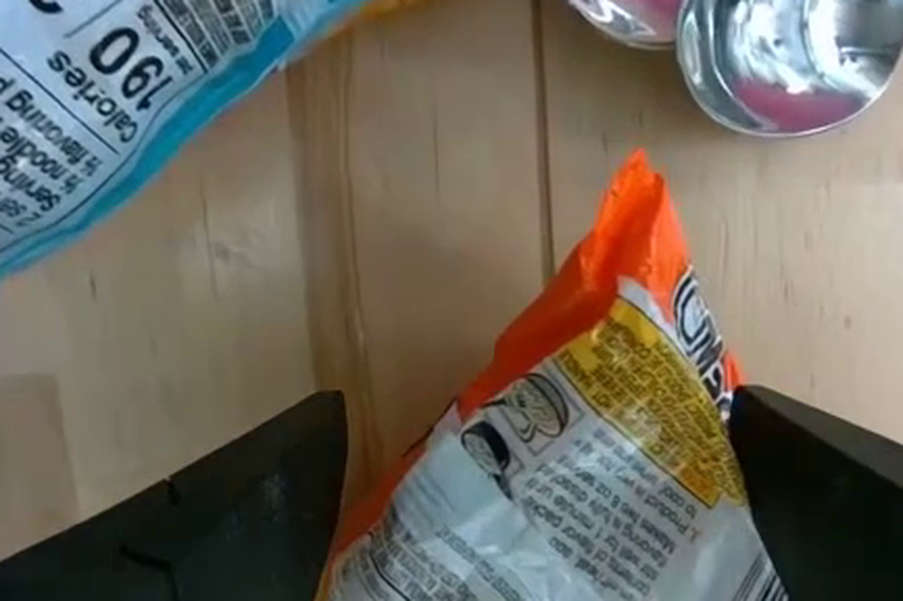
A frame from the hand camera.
If the photo were rotated 180 degrees, would the blue-and-white noodle packet at (57,94) be to the right or left of the orange snack packet at (589,503)?
Options: left | right
right
If the blue-and-white noodle packet at (57,94) were turned to face toward the orange snack packet at (589,503), which way would it face in the image, left or right?
Options: right | left
right
